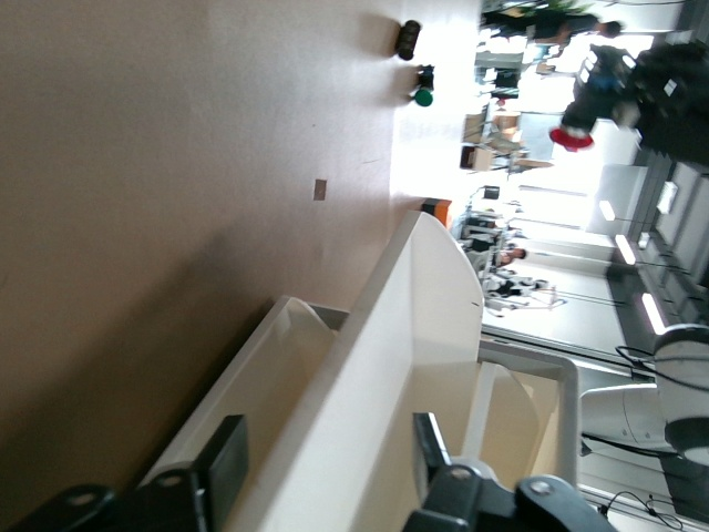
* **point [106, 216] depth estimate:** 24 centimeters
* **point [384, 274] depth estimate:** 25 centimeters
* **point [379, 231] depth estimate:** 75 centimeters
